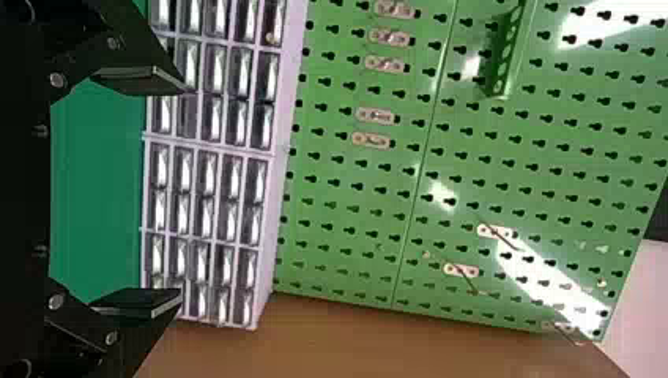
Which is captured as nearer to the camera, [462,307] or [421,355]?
[421,355]

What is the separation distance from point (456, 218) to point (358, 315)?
344 mm

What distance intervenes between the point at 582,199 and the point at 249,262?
0.76 meters

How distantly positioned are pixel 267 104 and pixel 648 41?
79.6cm

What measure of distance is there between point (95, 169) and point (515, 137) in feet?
2.70

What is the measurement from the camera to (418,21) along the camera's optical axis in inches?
28.17

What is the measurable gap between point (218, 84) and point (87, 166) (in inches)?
9.43

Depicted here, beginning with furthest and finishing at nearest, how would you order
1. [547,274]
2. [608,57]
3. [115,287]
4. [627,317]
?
1. [627,317]
2. [547,274]
3. [608,57]
4. [115,287]

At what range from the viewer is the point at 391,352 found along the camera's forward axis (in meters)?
0.74

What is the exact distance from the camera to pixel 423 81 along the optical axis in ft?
2.43

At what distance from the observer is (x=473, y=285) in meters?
0.85

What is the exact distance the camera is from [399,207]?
81.0cm

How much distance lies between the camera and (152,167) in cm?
63.4

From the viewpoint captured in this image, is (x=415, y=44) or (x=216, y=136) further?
(x=415, y=44)

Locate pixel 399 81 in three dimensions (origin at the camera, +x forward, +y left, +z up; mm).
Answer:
(744, -139, 243)

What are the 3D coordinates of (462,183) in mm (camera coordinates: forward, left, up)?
(789, -294, 20)

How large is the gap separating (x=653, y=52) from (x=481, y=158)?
40.7 centimetres

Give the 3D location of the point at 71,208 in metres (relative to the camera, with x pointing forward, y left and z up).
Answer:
(0.483, 0.379, -0.024)

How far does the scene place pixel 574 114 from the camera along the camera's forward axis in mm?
742

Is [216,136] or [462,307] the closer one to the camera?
[216,136]

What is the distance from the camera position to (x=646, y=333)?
0.98m

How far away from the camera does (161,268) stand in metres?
0.68

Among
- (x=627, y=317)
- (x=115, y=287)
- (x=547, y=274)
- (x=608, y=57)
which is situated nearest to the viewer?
(x=115, y=287)
